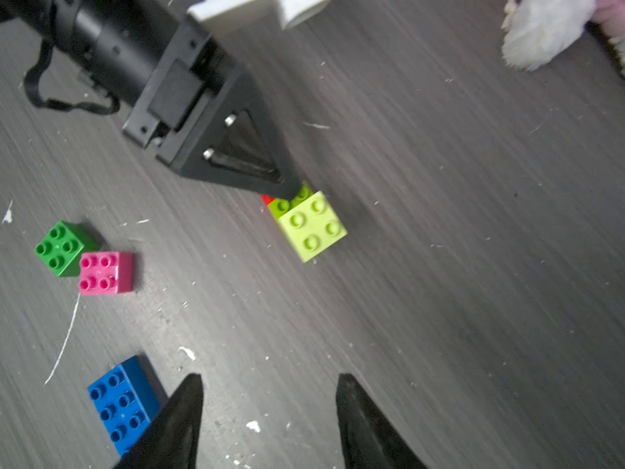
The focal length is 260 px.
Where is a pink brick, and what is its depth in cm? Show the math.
Location: (105, 267)
Opposite edges: (105, 252), (105, 294)
Apparent size = 294 − 252 = 42 px
True size ≈ 3.1 cm
Distance from the camera = focal length × true size / apparent size = 260 × 3.1 / 42 = 19.2 cm
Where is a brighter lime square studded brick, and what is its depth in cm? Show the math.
Location: (311, 225)
Opposite edges: (289, 241), (334, 212)
Apparent size = √((334 − 289)² + (241 − 212)²) = 54 px
True size ≈ 3.3 cm
Distance from the camera = focal length × true size / apparent size = 260 × 3.3 / 54 = 15.9 cm
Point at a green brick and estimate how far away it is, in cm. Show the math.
Location: (66, 241)
Opposite edges: (47, 234), (79, 260)
Apparent size = √((79 − 47)² + (260 − 234)²) = 41 px
True size ≈ 3.2 cm
Distance from the camera = focal length × true size / apparent size = 260 × 3.2 / 41 = 20.3 cm
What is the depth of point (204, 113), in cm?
14.0
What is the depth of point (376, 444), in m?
0.063
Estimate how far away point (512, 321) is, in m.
0.206
